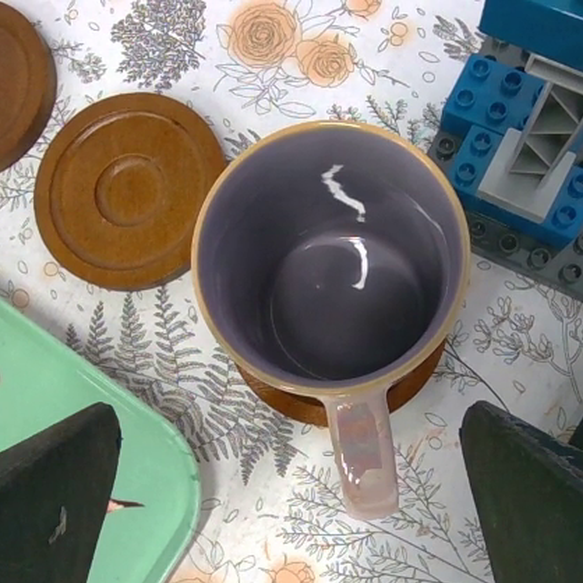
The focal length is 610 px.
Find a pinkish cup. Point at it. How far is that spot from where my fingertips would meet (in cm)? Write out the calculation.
Where the fingertips would meet: pixel (289, 416), depth ~ 14.9 cm
Pinkish cup: pixel (324, 279), depth ~ 29.8 cm
Forward = object depth - fingertip depth = 29.8 - 14.9 = 14.9 cm
Right of the fingertips ~ 1.6 cm
Down from the fingertips ~ -4.9 cm
Total distance = sqrt(forward**2 + right**2 + down**2) = sqrt(14.9**2 + 1.6**2 + (-4.9)**2) = 15.8 cm
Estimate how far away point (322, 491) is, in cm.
29.9
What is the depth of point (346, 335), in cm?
29.7
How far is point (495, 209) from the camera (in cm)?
27.8
